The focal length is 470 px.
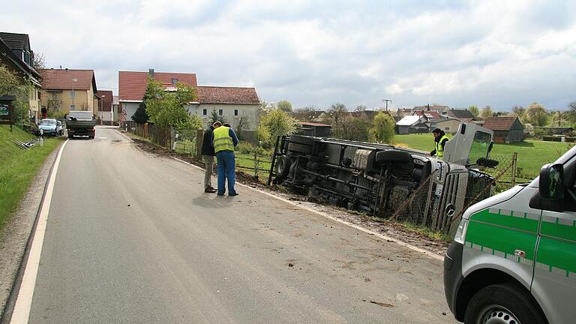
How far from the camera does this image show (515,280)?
333cm

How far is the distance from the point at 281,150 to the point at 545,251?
12004 millimetres

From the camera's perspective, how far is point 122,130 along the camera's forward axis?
197 feet

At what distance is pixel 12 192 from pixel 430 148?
246 feet

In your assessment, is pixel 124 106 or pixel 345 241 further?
pixel 124 106

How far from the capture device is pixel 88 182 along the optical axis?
12.9 m

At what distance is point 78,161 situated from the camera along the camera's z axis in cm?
1883

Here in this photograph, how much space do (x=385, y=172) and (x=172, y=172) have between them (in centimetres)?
802

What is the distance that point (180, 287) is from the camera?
200 inches

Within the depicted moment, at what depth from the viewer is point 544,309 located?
303cm

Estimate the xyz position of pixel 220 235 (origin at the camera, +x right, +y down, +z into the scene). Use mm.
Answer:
(-1068, 1151, 7430)

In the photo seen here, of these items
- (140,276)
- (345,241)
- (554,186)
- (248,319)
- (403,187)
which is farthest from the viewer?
(403,187)

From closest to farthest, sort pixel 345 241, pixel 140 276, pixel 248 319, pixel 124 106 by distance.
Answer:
pixel 248 319 → pixel 140 276 → pixel 345 241 → pixel 124 106

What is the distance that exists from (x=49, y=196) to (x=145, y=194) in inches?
83.4

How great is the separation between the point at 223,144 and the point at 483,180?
595 centimetres

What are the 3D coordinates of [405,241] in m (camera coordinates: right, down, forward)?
(1.87, 1.26, 7.54)

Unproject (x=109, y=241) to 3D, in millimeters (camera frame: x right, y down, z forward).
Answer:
(-2599, 1165, 6887)

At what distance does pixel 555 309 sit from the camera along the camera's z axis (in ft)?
9.73

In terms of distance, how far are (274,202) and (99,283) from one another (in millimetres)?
5905

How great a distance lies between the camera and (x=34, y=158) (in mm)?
19469

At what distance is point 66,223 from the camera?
7.99 meters

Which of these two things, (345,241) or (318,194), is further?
(318,194)

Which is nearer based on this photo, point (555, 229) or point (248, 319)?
point (555, 229)
